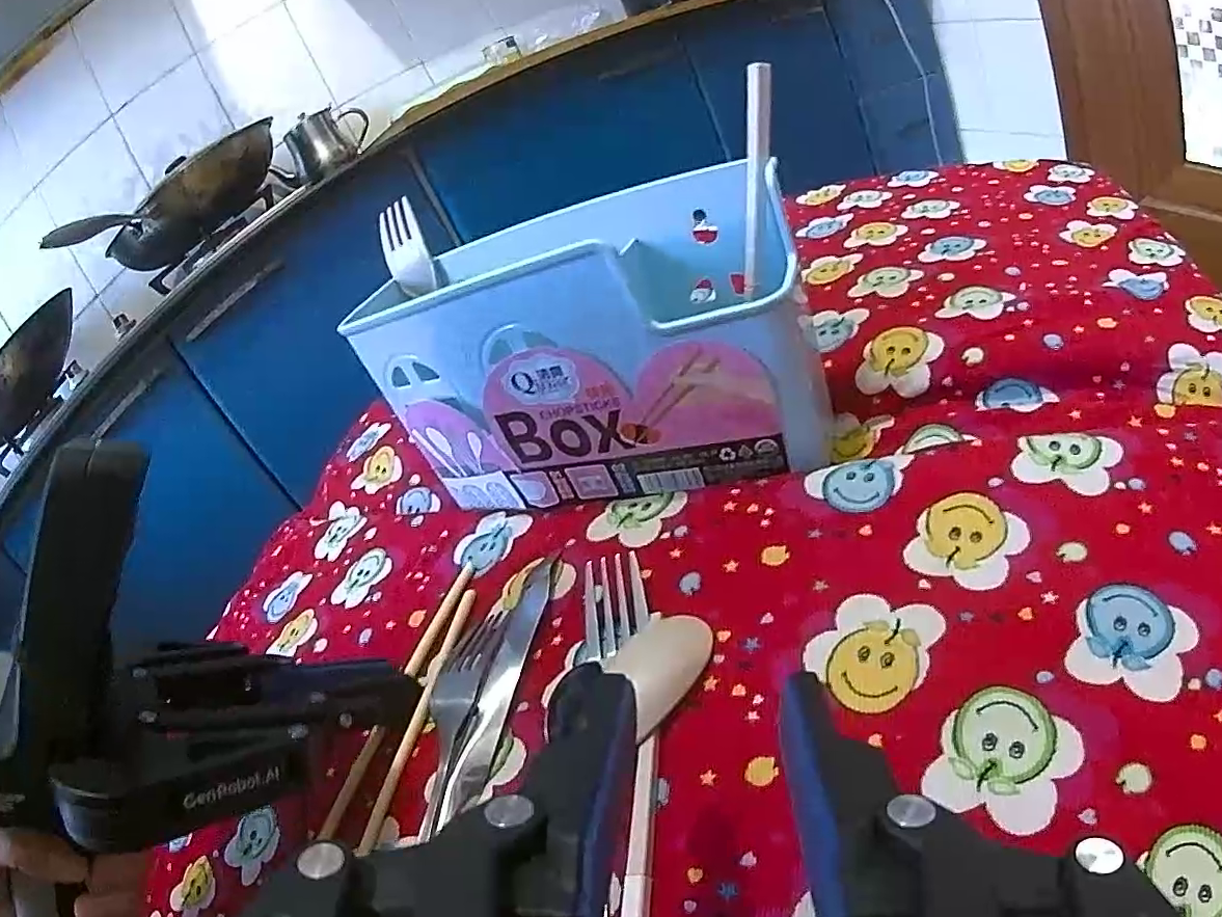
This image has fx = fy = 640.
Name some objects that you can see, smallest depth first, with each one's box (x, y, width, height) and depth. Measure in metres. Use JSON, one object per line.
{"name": "metal table knife", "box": [438, 556, 121, 274], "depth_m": 0.189}
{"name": "light blue plastic box", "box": [338, 159, 494, 350], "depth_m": 0.213}
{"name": "metal fork", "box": [378, 195, 60, 101], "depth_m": 0.265}
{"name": "metal kettle", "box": [283, 107, 87, 78], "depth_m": 0.830}

